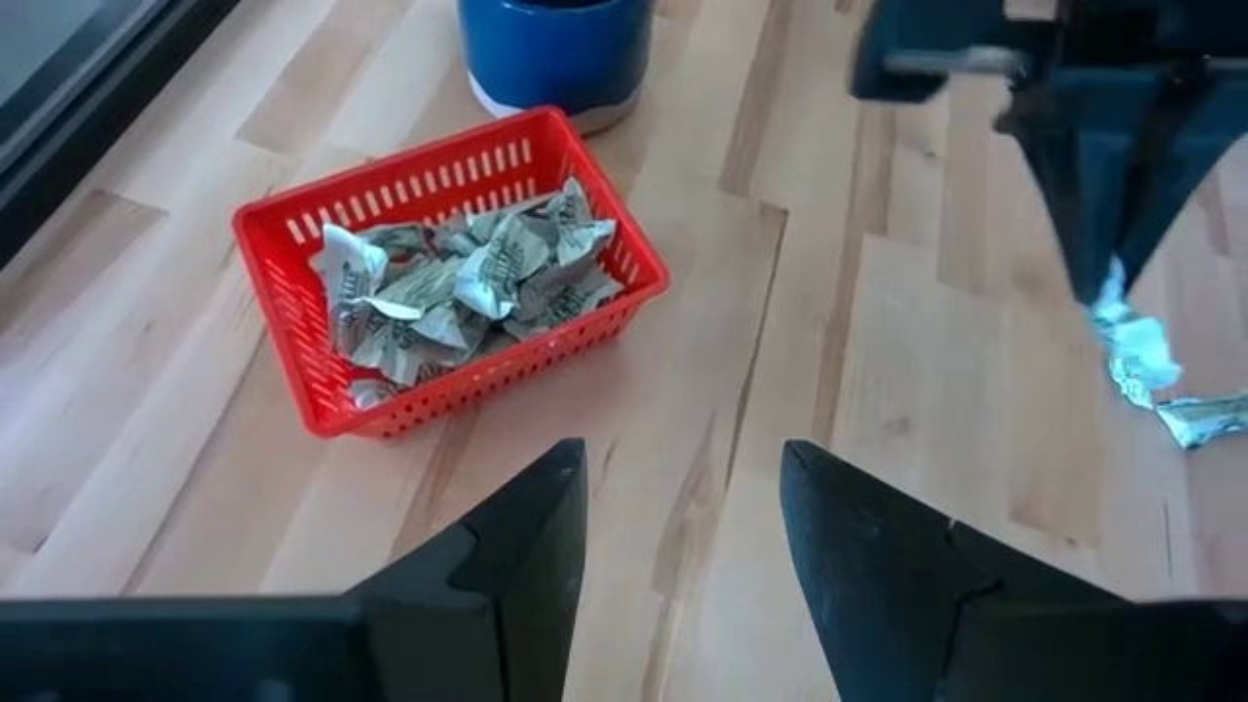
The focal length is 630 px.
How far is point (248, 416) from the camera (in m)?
0.282
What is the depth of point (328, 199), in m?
0.276
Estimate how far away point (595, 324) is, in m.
0.267
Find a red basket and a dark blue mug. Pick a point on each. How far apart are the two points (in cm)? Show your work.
Red basket: pixel (509, 162), depth ≈ 31.2 cm
Dark blue mug: pixel (556, 51), depth ≈ 31.0 cm
Gap in the image plane ≈ 5.9 cm
Depth gap = 31.2 - 31.0 = 0.2 cm
Straight-line distance = sqrt(gap in the image plane^2 + depth gap^2) = sqrt(5.9^2 + 0.2^2) = 5.9 cm
